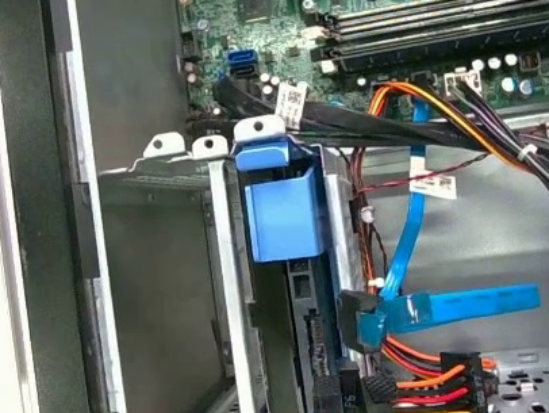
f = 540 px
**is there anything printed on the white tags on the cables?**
yeah, they have small dark printed markings, too fuzzy to read.

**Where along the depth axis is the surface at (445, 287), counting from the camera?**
0.317 m

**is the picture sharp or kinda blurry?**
it's a bit soft and grainy, but you can still make out most of the parts.

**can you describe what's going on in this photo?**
it's a look inside an open computer case, with a green circuit board at the top and a metal drive bay holding a blue plastic piece in the middle. bundles of black, orange and red wires run across the right side, along with a flat blue cable.

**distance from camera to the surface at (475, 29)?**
0.285 m

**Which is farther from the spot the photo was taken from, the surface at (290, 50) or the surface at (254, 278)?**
The surface at (290, 50)

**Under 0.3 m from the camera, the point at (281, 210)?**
Yes

